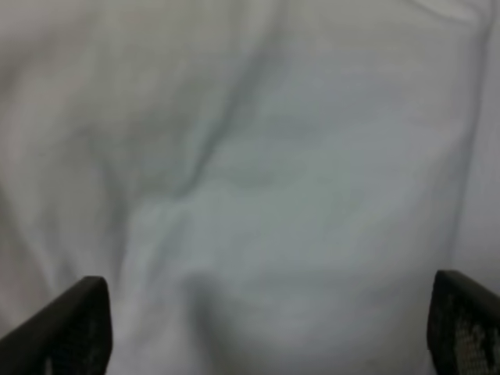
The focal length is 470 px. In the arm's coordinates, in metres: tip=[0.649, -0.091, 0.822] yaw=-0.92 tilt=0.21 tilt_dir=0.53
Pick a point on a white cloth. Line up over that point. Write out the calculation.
White cloth: at (258, 171)
Going straight down, the gripper lands at: (255, 236)
Offset right in the image ~ 0.002 m
Offset up in the image ~ 0.026 m
Image right, in the arm's axes = (cos(yaw), sin(yaw)) = (cos(-0.92), sin(-0.92)) = (0.606, -0.796)
Image up, in the arm's axes = (-sin(yaw), cos(yaw)) = (0.796, 0.606)
Move = offset right * image right + offset up * image up = 0.002 * (0.606, -0.796) + 0.026 * (0.796, 0.606) = (0.022, 0.014) m
New position = tip + move = (0.649, -0.091) + (0.022, 0.014) = (0.671, -0.077) m
Length of the move = sqrt(0.022**2 + 0.014**2) = 0.026 m
Already lined up (within 0.02 m)? 0.026 >= 0.02, so no
